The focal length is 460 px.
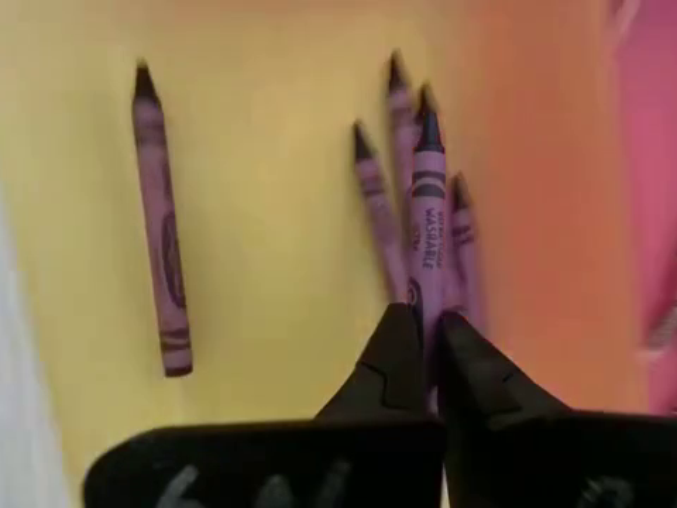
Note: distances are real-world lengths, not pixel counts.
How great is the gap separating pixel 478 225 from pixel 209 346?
10.6 cm

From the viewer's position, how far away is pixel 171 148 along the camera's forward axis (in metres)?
0.152

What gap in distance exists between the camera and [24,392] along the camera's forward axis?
155mm

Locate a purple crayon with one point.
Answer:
[428, 198]

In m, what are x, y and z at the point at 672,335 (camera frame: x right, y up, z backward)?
(0.146, -0.035, -0.185)

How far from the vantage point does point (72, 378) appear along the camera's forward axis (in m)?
0.156

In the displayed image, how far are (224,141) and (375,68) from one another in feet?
0.194

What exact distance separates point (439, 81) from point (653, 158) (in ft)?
0.346

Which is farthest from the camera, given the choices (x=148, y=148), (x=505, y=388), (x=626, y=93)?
(x=626, y=93)

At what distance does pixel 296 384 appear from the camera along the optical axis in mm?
164

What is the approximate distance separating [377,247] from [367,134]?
4.0 centimetres

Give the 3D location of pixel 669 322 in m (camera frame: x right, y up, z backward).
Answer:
(0.144, -0.030, -0.185)

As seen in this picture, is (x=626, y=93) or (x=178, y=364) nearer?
(x=178, y=364)

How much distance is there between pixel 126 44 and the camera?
5.96 inches

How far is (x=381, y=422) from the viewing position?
3.7 centimetres

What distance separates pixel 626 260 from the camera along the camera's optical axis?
184 mm

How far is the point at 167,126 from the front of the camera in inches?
5.98

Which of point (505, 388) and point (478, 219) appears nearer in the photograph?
point (505, 388)
